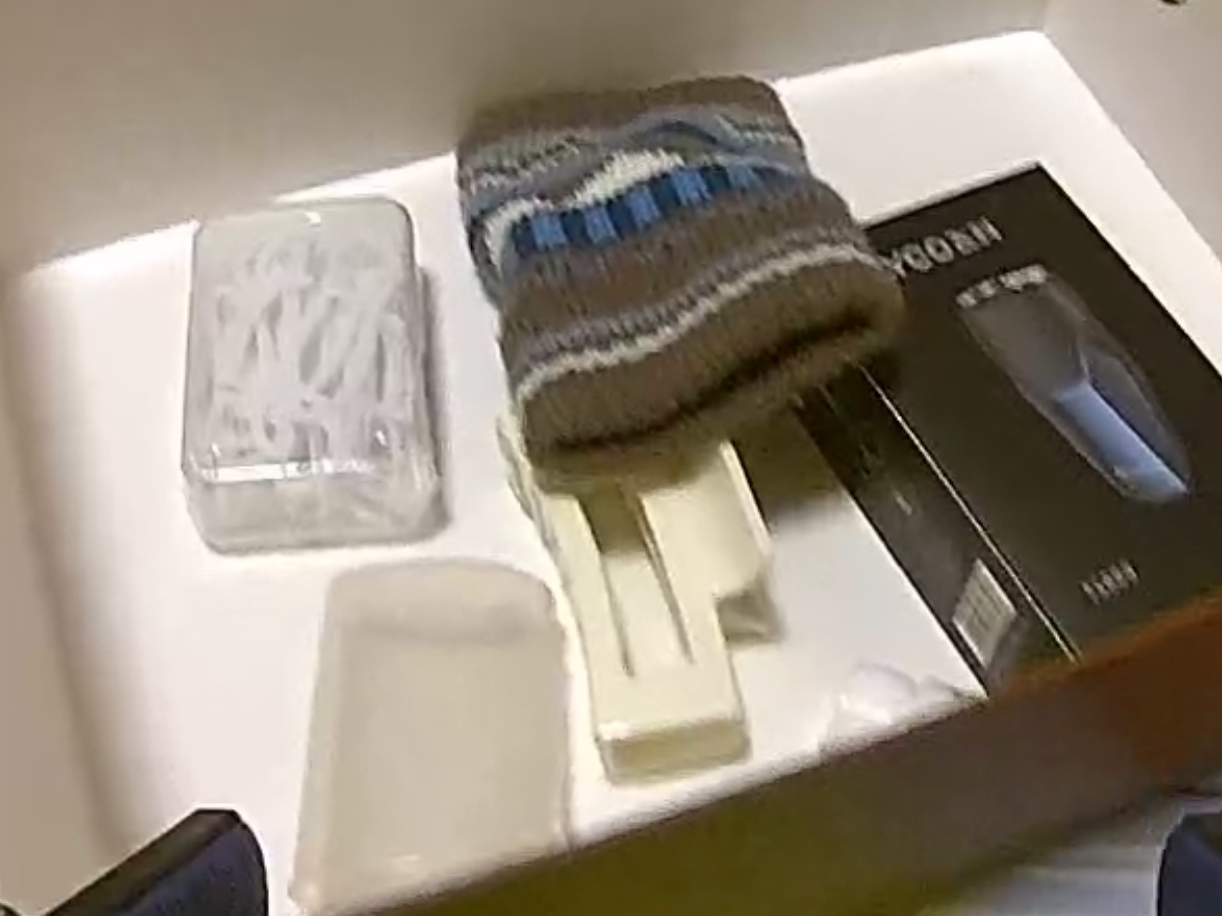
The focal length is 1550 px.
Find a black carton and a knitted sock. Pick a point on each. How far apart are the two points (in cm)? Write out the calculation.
Black carton: at (1048, 454), depth ~ 33.6 cm
Knitted sock: at (667, 265), depth ~ 34.7 cm
Gap in the image plane ~ 9.4 cm
Depth gap = 34.7 - 33.6 = 1.1 cm
Straight-line distance = sqrt(gap in the image plane**2 + depth gap**2) = sqrt(9.4**2 + 1.1**2) = 9.5 cm
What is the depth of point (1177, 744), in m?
0.294
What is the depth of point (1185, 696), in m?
0.266
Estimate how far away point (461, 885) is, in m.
0.194
